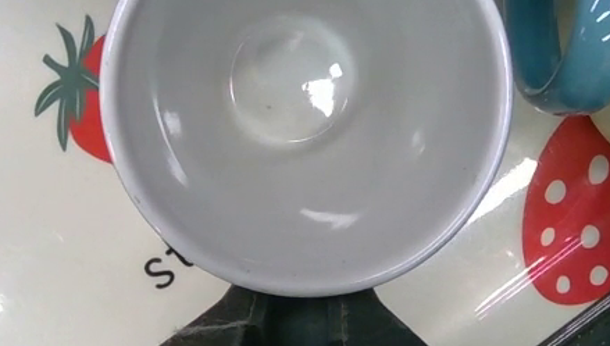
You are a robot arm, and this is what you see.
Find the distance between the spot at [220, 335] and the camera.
9 cm
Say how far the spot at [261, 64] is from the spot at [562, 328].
15 cm
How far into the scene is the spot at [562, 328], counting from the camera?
21 cm
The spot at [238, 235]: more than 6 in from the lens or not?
no
